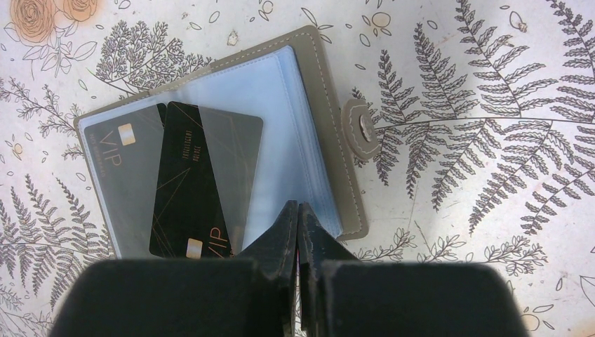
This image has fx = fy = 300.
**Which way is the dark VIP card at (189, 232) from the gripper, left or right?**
Left.

